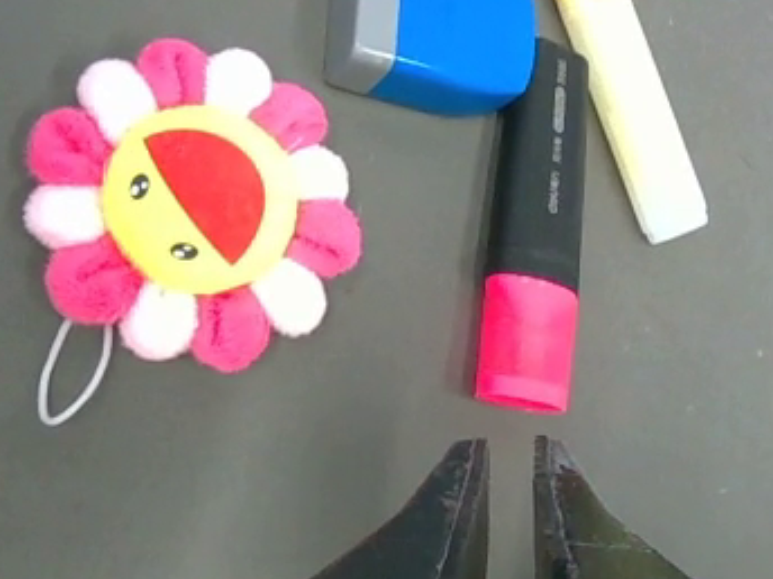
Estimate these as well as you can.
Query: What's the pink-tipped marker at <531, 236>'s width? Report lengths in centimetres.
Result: 2.5 centimetres
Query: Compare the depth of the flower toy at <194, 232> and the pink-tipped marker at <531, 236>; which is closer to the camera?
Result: The flower toy
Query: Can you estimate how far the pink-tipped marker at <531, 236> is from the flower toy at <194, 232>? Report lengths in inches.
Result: 3.4 inches
